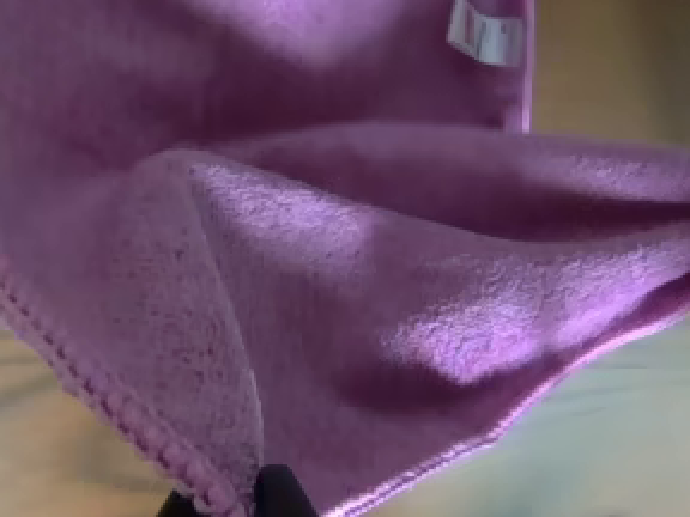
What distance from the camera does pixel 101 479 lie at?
1.014 ft

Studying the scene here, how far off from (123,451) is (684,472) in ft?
1.820

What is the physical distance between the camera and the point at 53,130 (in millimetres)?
233

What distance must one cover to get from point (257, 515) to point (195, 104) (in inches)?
8.15

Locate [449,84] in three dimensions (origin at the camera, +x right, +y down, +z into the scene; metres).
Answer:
(0.043, -0.074, 0.338)

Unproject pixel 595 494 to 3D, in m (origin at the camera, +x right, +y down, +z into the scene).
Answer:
(0.181, 0.174, 0.613)

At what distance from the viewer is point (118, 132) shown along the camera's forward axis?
24.8 cm

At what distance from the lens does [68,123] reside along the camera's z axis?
0.237 meters

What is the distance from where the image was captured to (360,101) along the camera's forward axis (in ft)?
1.009

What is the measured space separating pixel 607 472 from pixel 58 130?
0.509 meters

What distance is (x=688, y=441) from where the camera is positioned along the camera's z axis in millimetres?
693

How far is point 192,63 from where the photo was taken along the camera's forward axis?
0.262 meters

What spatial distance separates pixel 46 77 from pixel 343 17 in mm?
119

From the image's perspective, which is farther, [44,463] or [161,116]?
[44,463]

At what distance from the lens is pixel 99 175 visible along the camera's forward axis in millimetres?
236

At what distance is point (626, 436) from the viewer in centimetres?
61.1

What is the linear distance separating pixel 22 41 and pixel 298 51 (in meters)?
0.103

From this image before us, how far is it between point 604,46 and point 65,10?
0.988 feet

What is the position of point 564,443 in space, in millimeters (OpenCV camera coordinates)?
(143, 124, 552)
